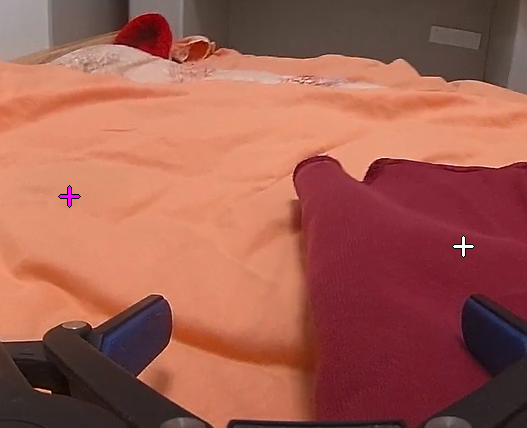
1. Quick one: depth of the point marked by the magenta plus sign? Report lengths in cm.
30.7 centimetres
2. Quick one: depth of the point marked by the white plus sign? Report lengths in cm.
18.0 centimetres
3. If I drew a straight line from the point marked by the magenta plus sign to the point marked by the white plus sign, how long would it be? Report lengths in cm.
25.9 centimetres
